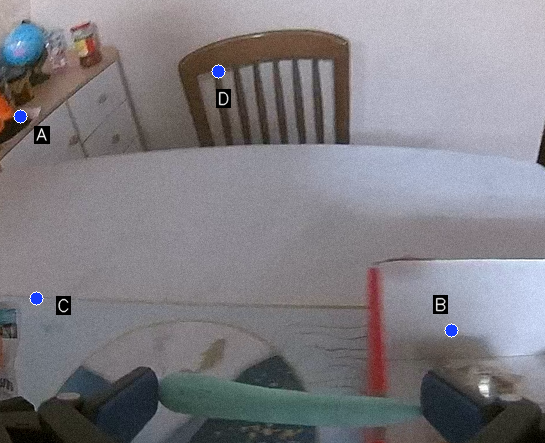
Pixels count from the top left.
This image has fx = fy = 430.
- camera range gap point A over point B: 53.0 cm
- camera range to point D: 114.1 cm
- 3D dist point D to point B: 101.6 cm
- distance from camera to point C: 45.9 cm
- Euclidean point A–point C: 56.9 cm
